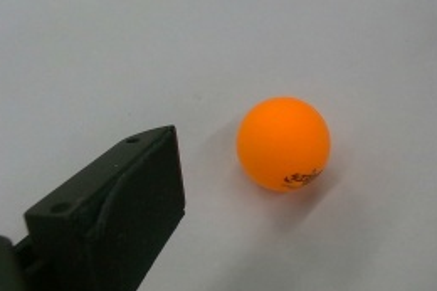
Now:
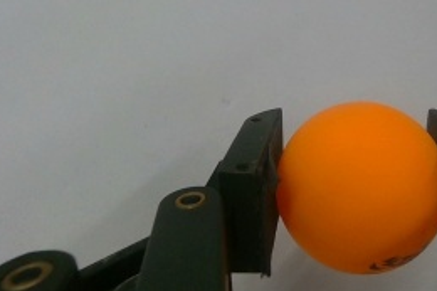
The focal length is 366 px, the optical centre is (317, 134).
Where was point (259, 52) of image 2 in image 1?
[227, 60]
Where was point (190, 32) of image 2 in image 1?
[169, 42]
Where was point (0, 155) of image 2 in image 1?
[3, 135]
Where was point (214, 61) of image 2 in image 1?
[188, 65]
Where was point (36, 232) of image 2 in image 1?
[35, 195]
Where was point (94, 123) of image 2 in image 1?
[86, 112]
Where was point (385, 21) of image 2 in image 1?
[333, 37]
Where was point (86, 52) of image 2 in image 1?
[78, 55]
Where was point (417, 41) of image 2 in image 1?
[358, 54]
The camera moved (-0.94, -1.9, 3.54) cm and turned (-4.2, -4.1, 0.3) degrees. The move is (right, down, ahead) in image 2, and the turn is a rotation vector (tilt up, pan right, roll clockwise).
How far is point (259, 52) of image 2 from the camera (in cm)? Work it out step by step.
In image 1: (227, 60)
Lens distortion: small
Corrected for the turn = (227, 60) rotated by (4.2, 4.1, -0.3) degrees = (253, 33)
Disparity in y = 33 - 52 = -19 px
Pixels from centre = 33 - 134 = -101 px
Depth = (focal length * move down - pixels from centre * move ahead) / disparity = (366 * (-1.9) - (-101) * 3.54) / (-19) = (-695.4 - (-357.54)) / (-19) = -337.86 / (-19) = 17.8 cm
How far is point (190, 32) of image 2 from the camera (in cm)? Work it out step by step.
In image 1: (169, 42)
Lens distortion: small
Corrected for the turn = (169, 42) rotated by (4.2, 4.1, -0.3) degrees = (195, 16)
Disparity in y = 16 - 32 = -16 px
Pixels from centre = 16 - 134 = -118 px
Depth = (focal length * move down - pixels from centre * move ahead) / disparity = (366 * (-1.9) - (-118) * 3.54) / (-16) = (-695.4 - (-417.72)) / (-16) = -277.68 / (-16) = 17.4 cm
